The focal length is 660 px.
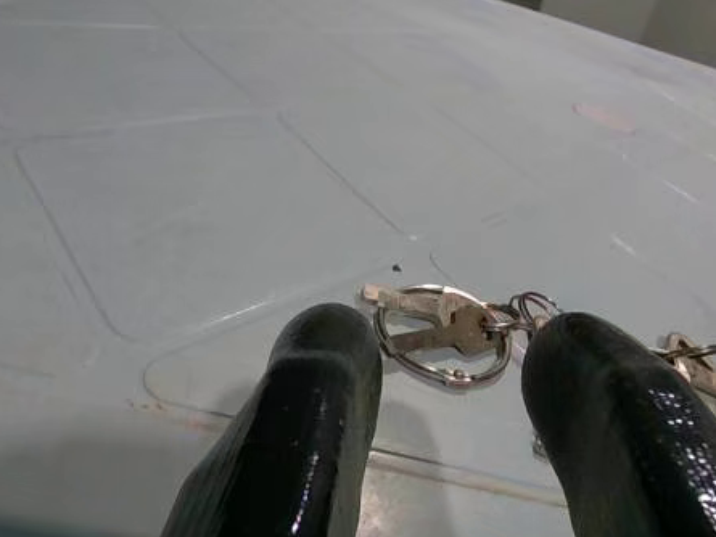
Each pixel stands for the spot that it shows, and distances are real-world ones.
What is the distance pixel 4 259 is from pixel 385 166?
15.8 cm

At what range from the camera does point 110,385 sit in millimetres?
150

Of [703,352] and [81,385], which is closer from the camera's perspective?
[81,385]

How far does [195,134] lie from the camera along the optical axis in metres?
0.27

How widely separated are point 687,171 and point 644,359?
0.38 m

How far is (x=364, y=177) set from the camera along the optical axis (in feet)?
0.90

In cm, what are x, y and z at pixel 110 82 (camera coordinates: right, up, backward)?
(-10.4, 7.8, -28.8)

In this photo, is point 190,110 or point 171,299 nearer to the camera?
point 171,299

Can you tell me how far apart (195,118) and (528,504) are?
0.677ft

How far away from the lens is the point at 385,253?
0.23 m

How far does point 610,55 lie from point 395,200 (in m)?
0.54

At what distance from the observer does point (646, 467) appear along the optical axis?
2.55 inches

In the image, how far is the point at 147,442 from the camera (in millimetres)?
139

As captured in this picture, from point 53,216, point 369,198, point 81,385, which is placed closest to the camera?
point 81,385

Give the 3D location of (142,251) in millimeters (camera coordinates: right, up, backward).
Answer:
(-61, 5, -194)

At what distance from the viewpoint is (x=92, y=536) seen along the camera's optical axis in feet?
0.42

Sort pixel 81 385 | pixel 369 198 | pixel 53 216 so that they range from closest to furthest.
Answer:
pixel 81 385 → pixel 53 216 → pixel 369 198

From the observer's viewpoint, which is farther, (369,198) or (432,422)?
(369,198)

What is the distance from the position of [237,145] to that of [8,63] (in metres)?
0.10

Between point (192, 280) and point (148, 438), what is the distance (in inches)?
2.28

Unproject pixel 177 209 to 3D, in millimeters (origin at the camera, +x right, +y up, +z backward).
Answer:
(-57, 19, -218)

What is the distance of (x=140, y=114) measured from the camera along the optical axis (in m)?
0.27

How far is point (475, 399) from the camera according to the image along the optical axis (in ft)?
0.57
